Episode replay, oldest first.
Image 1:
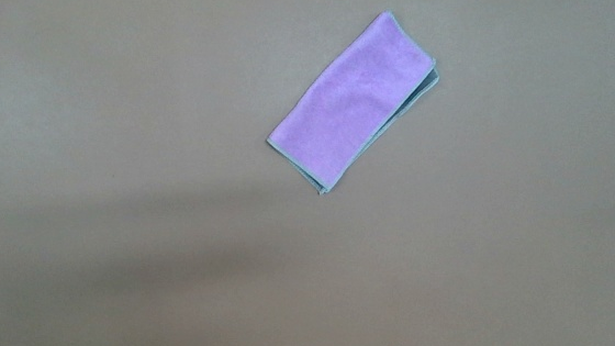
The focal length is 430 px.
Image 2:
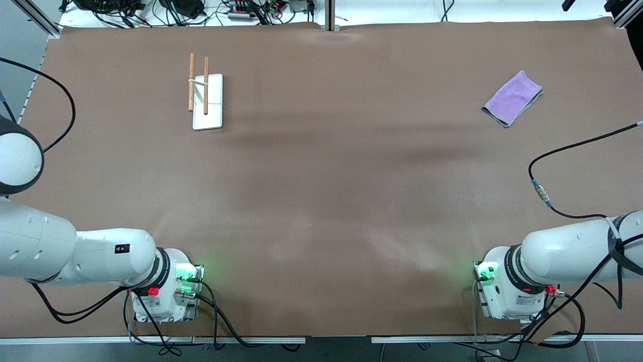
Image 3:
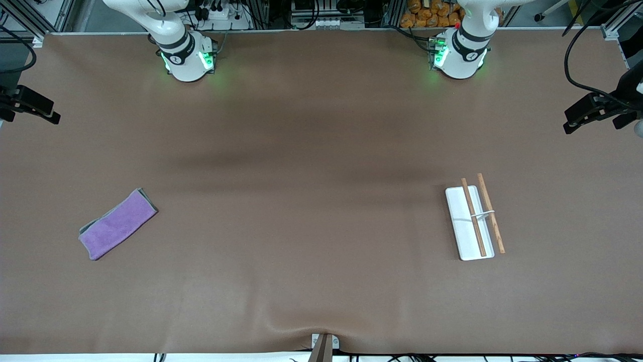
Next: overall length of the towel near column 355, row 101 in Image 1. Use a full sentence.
The span of the towel near column 355, row 101 in Image 1 along its longest direction is 24 cm.
